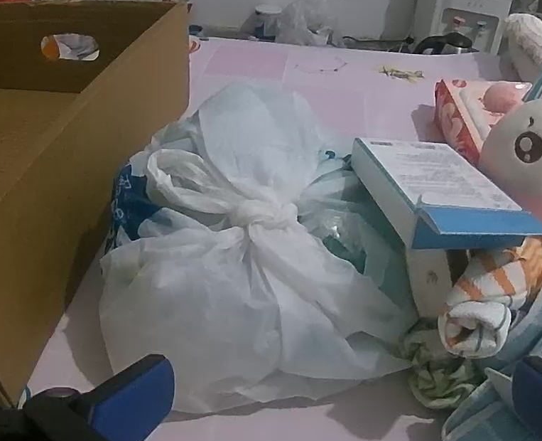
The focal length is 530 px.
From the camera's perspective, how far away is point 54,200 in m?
0.267

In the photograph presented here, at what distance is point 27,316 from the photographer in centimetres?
25.2

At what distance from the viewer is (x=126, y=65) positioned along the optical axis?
324mm

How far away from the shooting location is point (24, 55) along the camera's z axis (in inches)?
19.75

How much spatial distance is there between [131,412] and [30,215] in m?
0.165

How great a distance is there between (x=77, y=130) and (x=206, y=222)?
96 mm

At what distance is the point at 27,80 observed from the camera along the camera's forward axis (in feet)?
1.696

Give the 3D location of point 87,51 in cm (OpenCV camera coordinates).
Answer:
(-18.6, -16.8, 49.9)

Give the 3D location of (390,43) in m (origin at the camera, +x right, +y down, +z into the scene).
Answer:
(0.404, -0.630, 1.798)

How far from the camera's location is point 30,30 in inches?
19.12

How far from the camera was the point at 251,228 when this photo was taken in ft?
0.779

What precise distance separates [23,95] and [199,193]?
369 mm

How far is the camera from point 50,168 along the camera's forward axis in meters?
0.259
